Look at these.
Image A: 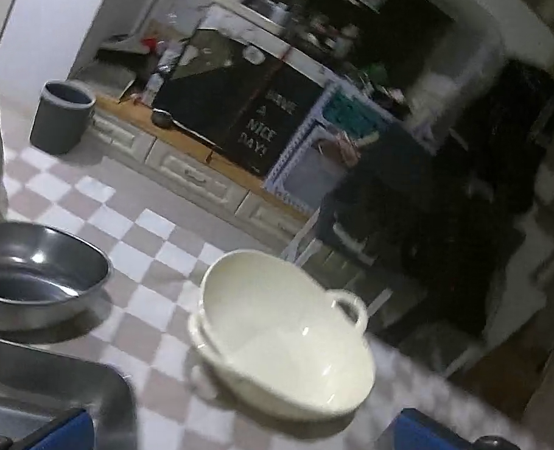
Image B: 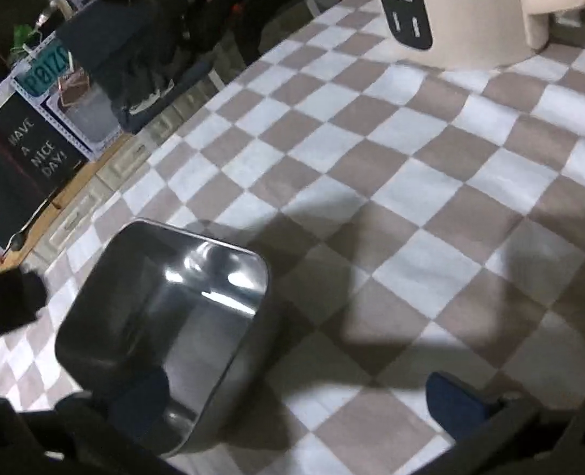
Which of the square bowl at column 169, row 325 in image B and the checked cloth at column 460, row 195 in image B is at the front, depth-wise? the checked cloth
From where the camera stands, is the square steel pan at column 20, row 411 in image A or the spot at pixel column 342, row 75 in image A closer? the square steel pan at column 20, row 411 in image A
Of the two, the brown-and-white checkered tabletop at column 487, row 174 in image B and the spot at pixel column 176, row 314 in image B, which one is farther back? the spot at pixel column 176, row 314 in image B
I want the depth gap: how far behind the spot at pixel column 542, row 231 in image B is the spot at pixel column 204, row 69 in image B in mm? 1134 mm
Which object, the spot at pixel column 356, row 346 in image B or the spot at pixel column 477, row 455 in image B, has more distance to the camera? the spot at pixel column 356, row 346 in image B
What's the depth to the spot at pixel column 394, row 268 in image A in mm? 1655 mm
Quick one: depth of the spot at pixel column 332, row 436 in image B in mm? 158 mm
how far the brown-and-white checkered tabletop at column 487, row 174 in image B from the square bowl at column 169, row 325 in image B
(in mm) 207 mm
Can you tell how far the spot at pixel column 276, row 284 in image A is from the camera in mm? 450 mm
